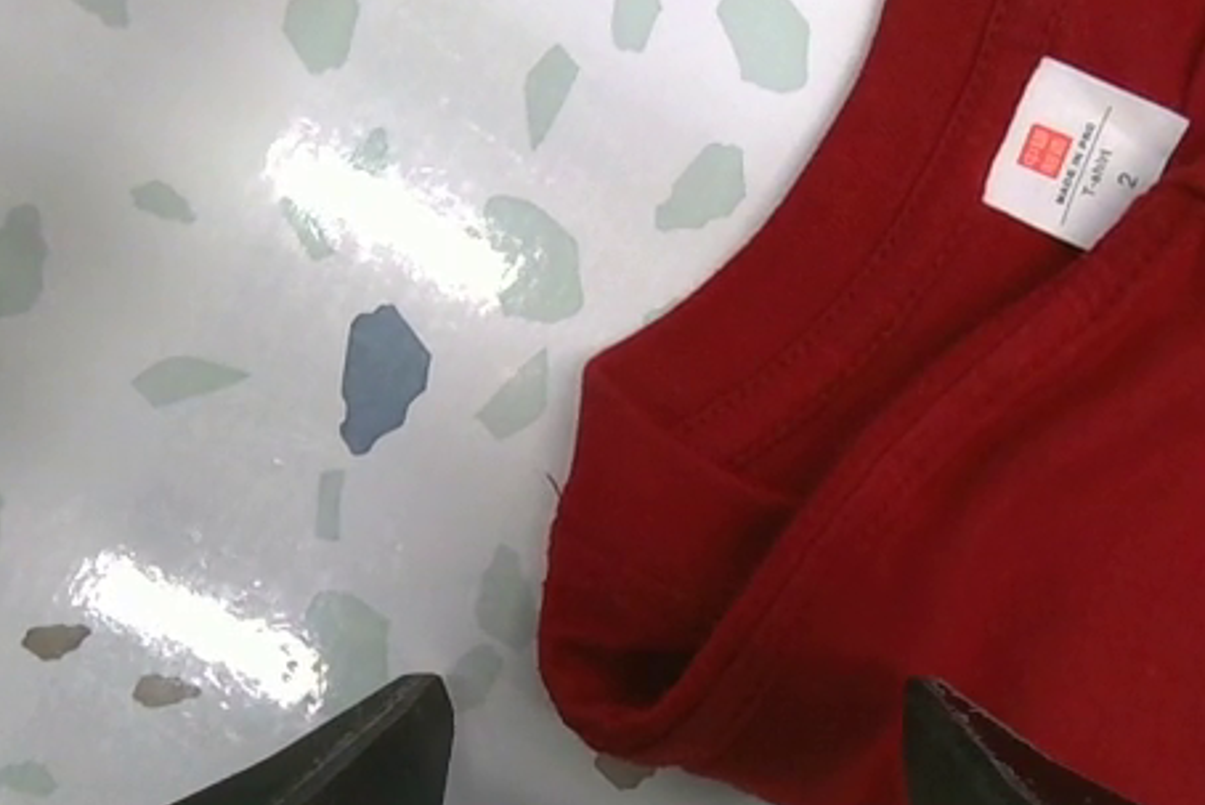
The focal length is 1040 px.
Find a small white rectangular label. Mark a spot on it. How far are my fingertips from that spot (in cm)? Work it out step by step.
Where the fingertips would meet: pixel (671, 706), depth: about 14.8 cm
Small white rectangular label: pixel (1086, 147), depth: about 16.4 cm
Forward = object depth - fingertip depth = 16.4 - 14.8 = 1.6 cm
Right of the fingertips: about 6.5 cm
Down from the fingertips: about -8.6 cm
Straight-line distance = sqrt(forward^2 + right^2 + down^2) = sqrt(1.6^2 + 6.5^2 + (-8.6)^2) = 10.9 cm
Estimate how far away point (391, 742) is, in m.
0.122
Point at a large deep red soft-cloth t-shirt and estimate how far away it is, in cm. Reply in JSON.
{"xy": [1198, 487], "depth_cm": 16.8}
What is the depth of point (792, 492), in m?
0.159
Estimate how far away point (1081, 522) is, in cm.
16.5
